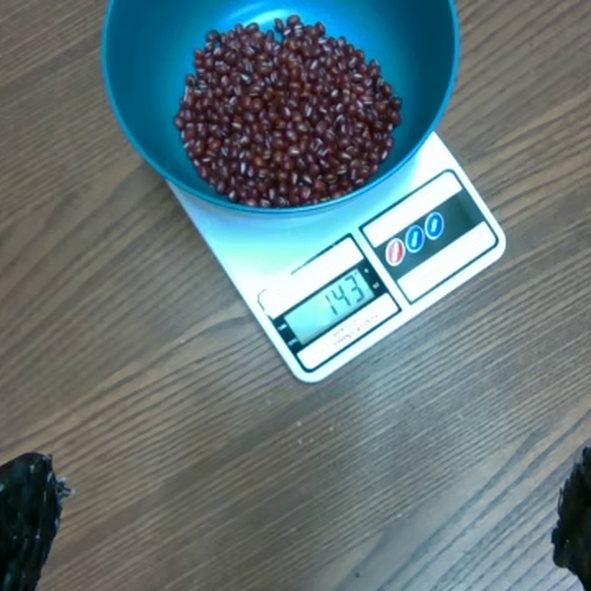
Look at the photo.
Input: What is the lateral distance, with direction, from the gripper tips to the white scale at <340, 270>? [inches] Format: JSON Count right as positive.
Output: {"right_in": 0.5}
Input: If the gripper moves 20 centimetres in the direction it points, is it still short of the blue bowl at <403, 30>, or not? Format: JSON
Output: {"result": true}
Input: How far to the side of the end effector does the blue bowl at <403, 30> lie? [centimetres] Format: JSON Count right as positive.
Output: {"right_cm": 4.6}
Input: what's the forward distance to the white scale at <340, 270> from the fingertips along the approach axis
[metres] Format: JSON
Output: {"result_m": 0.219}
